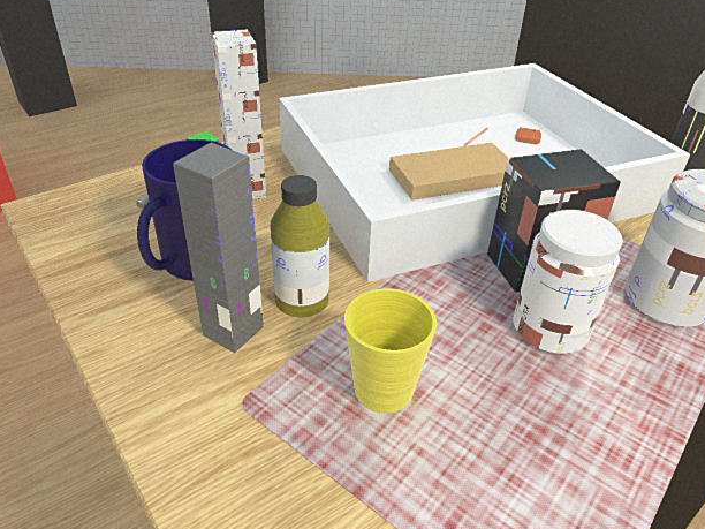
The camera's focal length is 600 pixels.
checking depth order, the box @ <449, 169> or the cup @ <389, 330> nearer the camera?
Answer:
The cup
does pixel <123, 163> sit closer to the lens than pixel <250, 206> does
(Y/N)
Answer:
N
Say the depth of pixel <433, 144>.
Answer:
~33.3 inches
